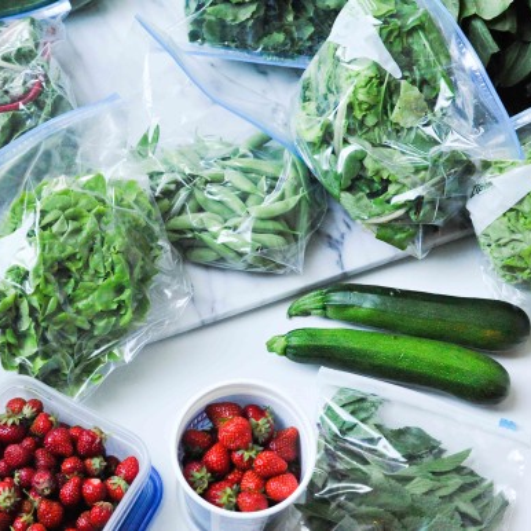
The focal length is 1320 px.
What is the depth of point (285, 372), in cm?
116.3
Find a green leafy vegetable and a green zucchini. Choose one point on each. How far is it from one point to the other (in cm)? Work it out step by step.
Green leafy vegetable: at (73, 279), depth ≈ 111.1 cm
Green zucchini: at (399, 359), depth ≈ 112.2 cm
Offset in the image plane ≈ 28.6 cm
Depth offset = 112.2 - 111.1 = 1.1 cm
Straight-line distance = √(offset in the image plane² + depth offset²) = √(28.6² + 1.1²) = 28.6 cm
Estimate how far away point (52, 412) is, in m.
1.115
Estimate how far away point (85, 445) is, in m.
1.073
